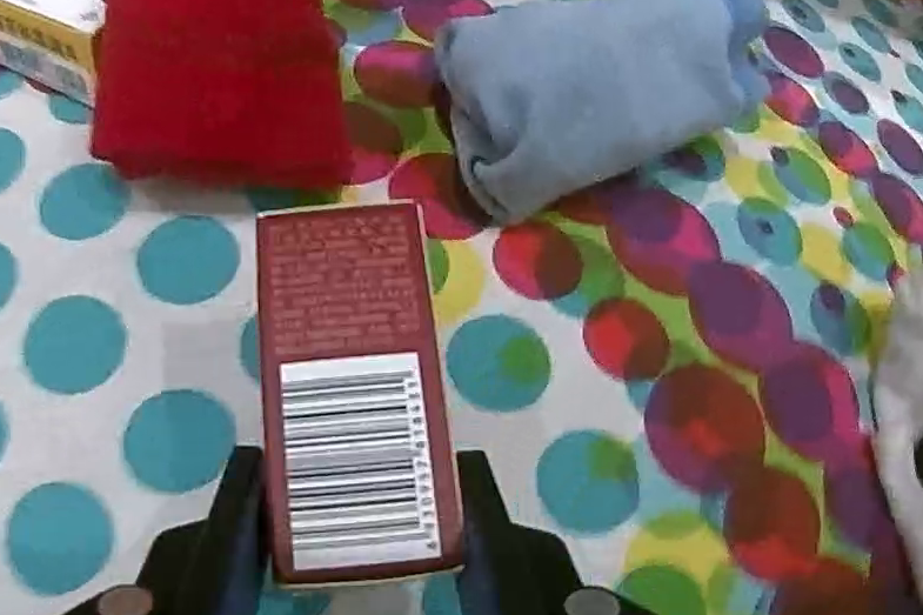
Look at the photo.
Q1. To touch the light blue sock roll at 593,99 and then the red sock roll at 228,17, should the gripper travel to the right or left?
A1. left

Q2. If a scanner bar swept this photo starting at its right side, which would it pass over sooner, the red sock roll at 228,17 or the light blue sock roll at 593,99?
A2. the light blue sock roll

